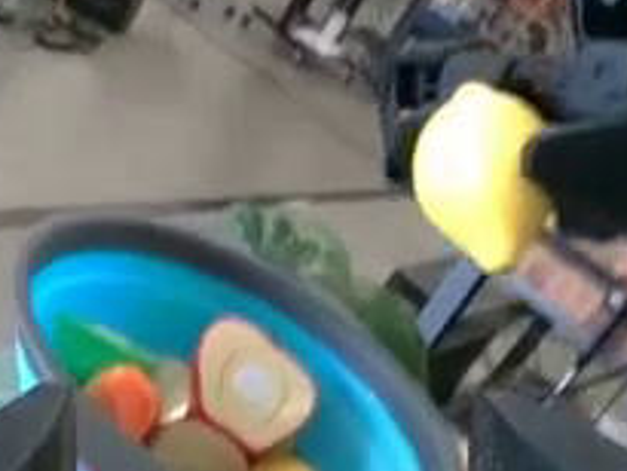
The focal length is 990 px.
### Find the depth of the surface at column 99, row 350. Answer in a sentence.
The surface at column 99, row 350 sits about 38.2 cm away.

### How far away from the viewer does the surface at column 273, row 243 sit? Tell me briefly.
Somewhere near 57.0 cm.

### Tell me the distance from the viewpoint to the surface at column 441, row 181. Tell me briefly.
About 31.0 cm from the camera.

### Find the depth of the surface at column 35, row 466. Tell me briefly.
Close to 8.3 cm.

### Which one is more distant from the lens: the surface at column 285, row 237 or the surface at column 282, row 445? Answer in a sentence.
The surface at column 285, row 237 is more distant.

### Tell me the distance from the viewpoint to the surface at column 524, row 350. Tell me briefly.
300.4 cm from the camera.

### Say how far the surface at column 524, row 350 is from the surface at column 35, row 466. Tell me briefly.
Somewhere around 300.5 cm.

